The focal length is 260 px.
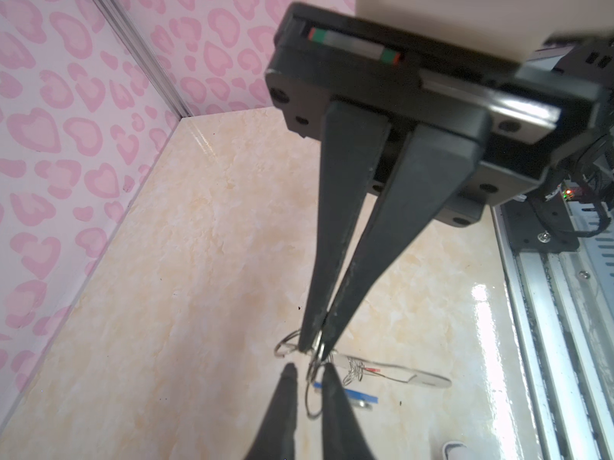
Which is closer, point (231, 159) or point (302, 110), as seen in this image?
point (302, 110)

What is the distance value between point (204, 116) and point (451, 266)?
679 millimetres

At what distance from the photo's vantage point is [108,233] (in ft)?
1.889

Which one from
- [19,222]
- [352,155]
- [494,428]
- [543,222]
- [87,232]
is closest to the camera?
[352,155]

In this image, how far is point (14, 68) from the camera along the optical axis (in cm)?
43.0

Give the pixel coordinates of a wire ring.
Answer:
(314, 398)

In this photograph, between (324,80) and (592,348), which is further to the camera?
(592,348)

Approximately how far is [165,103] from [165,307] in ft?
1.815

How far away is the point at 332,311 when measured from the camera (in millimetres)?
89

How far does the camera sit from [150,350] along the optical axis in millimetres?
400

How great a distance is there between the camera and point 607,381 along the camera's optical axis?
0.259 m

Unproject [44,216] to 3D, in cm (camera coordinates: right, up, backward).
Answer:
(-47.8, 2.4, -46.9)

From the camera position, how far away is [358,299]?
3.35 inches

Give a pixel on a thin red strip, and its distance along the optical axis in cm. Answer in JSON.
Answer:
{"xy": [373, 370], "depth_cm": 31.3}

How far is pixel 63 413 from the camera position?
38.4 centimetres

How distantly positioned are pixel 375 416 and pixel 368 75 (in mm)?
328

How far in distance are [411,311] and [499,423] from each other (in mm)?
129

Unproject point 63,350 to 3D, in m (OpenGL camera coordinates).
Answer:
(-0.415, -0.192, -0.440)

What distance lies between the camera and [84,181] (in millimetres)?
530
